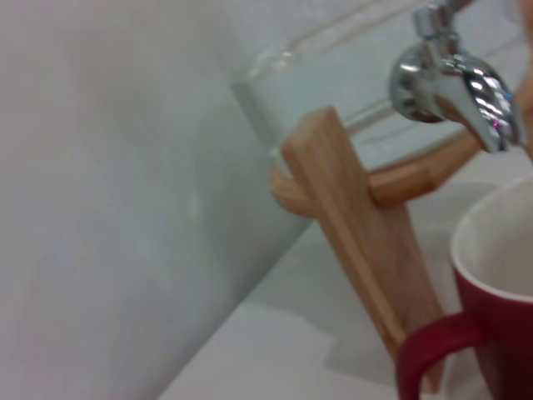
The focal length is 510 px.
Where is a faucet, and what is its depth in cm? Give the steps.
Position in the image: (439, 83)
Edge pixels: (402, 113), (490, 66)
Apparent size = √((490 − 402)² + (113 − 66)²) = 100 px
Actual size ≈ 4.1 cm
Depth = focal length × actual size / apparent size = 510 × 4.1 / 100 = 20.9 cm
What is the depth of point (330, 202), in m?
0.210
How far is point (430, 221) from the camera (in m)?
0.376
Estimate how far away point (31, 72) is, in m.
0.314
